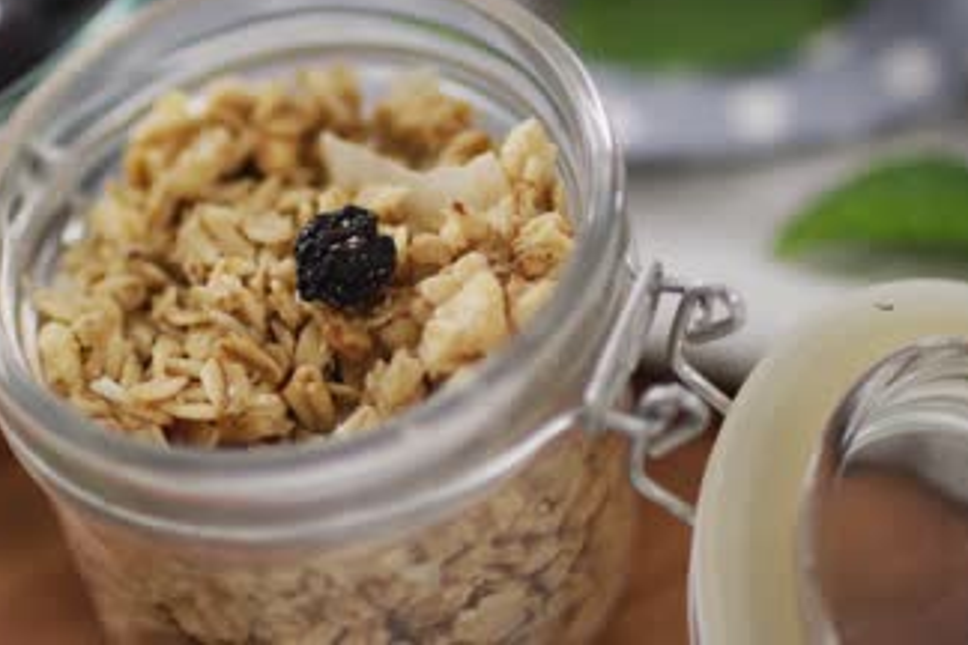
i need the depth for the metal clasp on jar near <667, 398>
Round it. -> 0.35 m
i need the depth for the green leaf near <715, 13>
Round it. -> 0.51 m
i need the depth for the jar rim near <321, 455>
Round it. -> 0.33 m
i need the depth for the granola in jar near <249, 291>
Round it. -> 0.37 m
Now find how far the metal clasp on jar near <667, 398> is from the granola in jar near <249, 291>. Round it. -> 0.06 m
